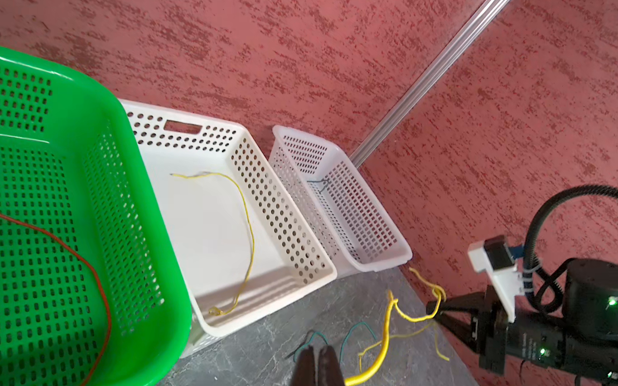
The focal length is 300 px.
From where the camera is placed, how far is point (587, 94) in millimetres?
664

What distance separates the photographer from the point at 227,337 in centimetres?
40.0

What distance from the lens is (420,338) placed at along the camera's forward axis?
0.690 m

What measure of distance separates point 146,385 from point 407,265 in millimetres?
804

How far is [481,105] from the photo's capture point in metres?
0.794

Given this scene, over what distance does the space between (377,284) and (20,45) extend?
71.1 cm

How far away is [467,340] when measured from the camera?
0.408 m

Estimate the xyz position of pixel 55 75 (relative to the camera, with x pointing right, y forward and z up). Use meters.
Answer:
(-0.306, 0.374, 0.133)

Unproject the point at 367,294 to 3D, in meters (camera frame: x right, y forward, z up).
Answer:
(0.128, 0.665, -0.207)

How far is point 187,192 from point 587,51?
2.922 feet

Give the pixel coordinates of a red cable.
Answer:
[91, 268]

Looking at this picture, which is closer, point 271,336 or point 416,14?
point 271,336

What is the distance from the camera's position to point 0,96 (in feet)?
1.167

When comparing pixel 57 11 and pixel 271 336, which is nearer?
pixel 57 11

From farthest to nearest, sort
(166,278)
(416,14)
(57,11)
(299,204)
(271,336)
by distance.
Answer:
(416,14) → (299,204) → (271,336) → (57,11) → (166,278)

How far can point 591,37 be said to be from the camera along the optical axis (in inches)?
26.06

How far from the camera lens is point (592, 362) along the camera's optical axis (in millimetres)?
328

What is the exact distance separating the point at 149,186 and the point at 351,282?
1.490 ft
